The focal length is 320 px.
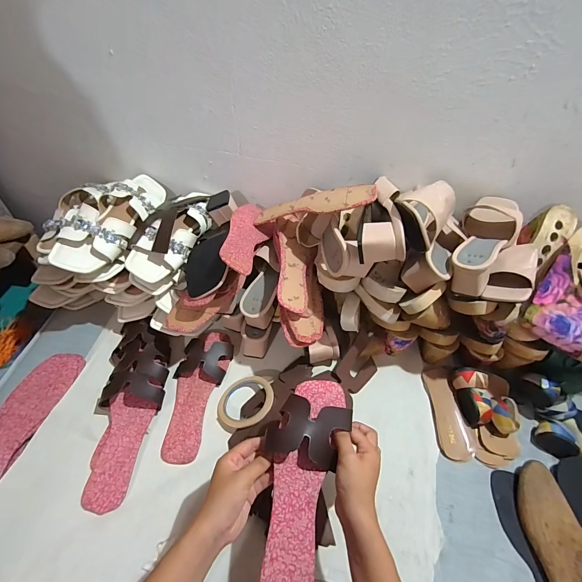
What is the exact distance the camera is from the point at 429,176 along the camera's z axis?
616 millimetres

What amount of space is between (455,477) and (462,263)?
36.0cm

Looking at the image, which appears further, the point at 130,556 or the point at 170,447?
the point at 170,447

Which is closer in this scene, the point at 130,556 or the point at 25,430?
the point at 130,556

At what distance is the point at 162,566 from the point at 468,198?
74.2 cm

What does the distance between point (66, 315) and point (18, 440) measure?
0.807ft

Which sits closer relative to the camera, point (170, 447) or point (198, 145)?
point (170, 447)

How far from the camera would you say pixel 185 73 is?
0.54 metres

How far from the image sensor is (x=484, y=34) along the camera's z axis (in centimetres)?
44.8

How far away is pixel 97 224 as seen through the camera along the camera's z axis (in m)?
0.54

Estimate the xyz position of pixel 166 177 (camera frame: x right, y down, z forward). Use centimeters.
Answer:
(-26.3, -24.1, 67.7)

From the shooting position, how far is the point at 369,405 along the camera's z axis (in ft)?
1.97

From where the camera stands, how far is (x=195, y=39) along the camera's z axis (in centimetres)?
50.3

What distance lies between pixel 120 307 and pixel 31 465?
0.29 metres

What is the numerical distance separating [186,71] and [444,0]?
1.305ft

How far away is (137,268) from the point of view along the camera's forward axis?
550 millimetres

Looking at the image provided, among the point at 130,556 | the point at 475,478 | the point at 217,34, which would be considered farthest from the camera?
the point at 475,478

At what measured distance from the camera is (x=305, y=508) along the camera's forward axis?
380 millimetres

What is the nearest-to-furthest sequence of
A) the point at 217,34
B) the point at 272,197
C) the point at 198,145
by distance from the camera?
the point at 217,34 < the point at 198,145 < the point at 272,197

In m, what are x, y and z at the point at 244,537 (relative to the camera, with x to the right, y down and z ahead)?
(-0.066, 0.350, 0.455)

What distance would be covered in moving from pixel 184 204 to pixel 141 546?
1.834 feet

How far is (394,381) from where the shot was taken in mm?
637

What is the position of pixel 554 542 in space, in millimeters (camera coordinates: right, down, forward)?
(382, 364, 464)
